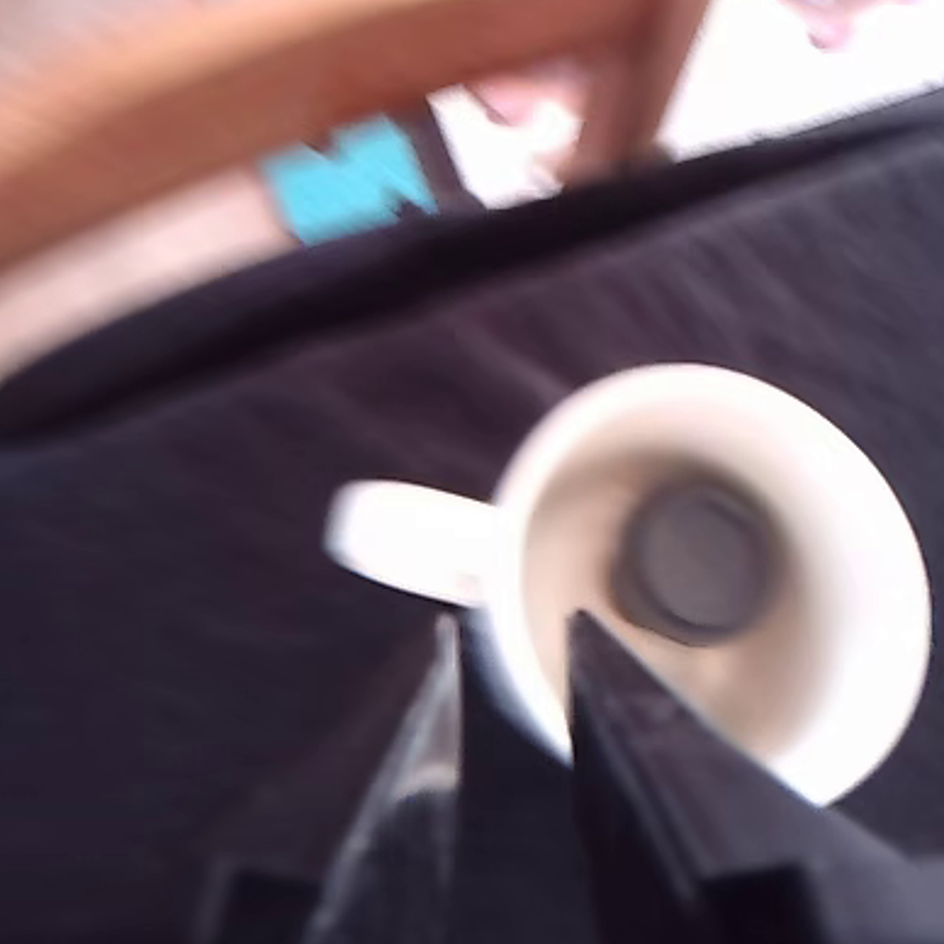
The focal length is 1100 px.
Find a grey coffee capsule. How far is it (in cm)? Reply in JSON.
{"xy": [697, 558], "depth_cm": 23.6}
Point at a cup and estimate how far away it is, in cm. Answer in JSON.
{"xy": [886, 626], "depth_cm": 21.0}
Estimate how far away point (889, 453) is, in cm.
30.0
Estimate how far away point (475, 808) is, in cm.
26.6
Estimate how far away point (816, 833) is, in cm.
8.0
